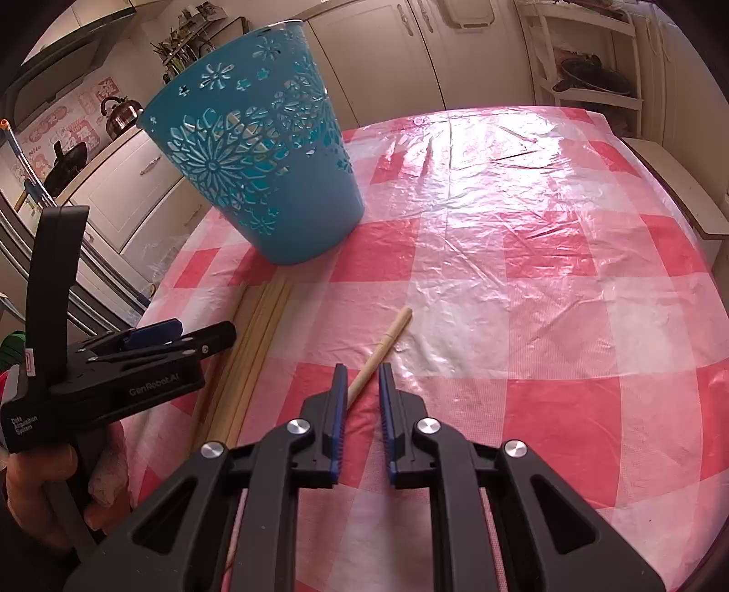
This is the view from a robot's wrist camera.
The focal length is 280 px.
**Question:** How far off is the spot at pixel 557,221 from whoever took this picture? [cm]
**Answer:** 14 cm

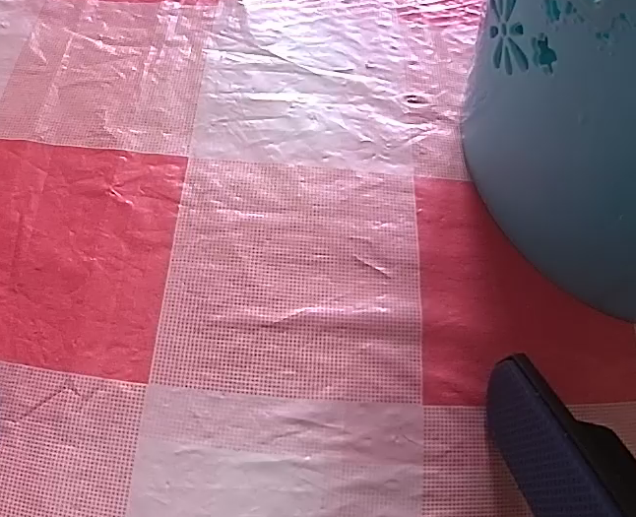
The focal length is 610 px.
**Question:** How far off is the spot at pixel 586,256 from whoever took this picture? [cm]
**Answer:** 12 cm

